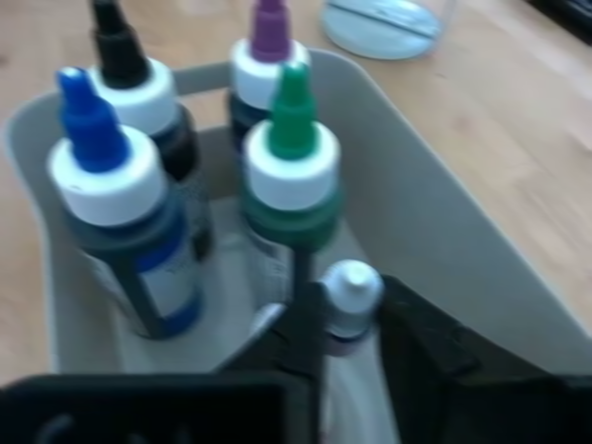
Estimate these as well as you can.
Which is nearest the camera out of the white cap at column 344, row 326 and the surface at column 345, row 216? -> white cap at column 344, row 326
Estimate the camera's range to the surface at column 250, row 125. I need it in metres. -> 0.152
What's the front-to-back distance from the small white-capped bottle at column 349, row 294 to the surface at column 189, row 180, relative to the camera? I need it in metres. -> 0.058
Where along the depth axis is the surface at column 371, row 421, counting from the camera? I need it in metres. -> 0.162
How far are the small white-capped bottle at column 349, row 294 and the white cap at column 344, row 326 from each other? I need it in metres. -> 0.009
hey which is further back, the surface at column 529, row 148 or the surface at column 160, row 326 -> surface at column 529, row 148
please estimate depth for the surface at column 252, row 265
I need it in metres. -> 0.159
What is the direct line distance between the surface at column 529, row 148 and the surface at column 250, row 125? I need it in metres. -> 0.217
